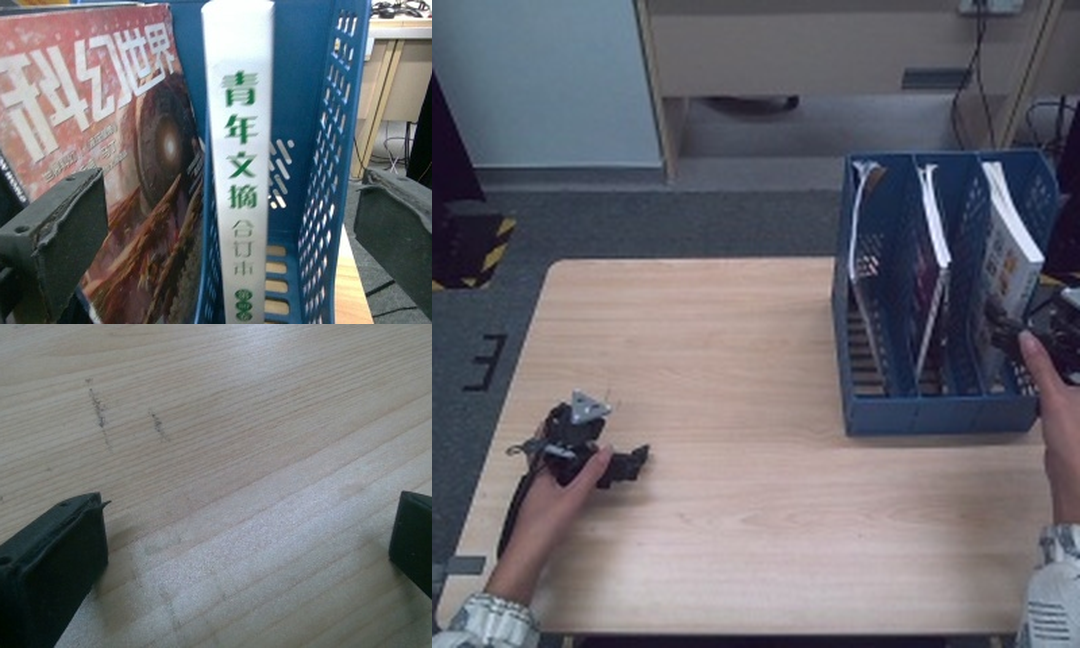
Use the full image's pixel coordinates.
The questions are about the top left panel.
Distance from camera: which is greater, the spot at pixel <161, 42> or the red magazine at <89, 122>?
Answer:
the spot at pixel <161, 42>
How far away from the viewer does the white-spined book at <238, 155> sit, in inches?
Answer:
3.4 in
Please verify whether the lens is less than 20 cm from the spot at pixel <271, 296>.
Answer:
no
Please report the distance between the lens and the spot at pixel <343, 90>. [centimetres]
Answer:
19.0 cm
